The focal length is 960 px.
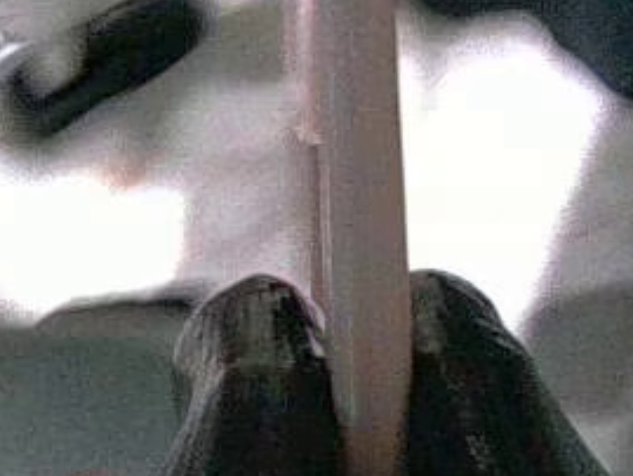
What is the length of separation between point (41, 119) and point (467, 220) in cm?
33.2

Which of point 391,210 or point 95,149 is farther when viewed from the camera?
point 95,149

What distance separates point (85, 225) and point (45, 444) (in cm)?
50.9

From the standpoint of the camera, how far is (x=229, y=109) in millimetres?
734

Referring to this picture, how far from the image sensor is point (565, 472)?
0.07 m

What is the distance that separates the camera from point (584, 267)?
0.70m

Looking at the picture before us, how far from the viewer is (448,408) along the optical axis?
70 mm

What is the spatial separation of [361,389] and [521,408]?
1.2 cm

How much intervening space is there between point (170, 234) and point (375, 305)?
26.08 inches

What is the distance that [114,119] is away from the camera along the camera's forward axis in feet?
2.44

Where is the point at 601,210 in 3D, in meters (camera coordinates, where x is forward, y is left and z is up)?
(0.706, -0.209, 0.020)

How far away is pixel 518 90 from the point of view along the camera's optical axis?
28.32 inches

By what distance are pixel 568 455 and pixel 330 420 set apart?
0.69 inches

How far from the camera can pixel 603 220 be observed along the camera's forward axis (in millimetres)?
705

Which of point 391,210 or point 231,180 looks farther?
point 231,180

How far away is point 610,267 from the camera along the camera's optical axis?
0.70 meters

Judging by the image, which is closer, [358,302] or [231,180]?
[358,302]

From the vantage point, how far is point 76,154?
744 millimetres

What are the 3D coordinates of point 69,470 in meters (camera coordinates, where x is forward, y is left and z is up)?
(0.252, 0.067, -0.063)

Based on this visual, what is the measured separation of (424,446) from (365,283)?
1.4 cm

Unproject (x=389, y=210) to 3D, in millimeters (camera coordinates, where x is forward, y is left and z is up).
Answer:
(78, -6, 2)
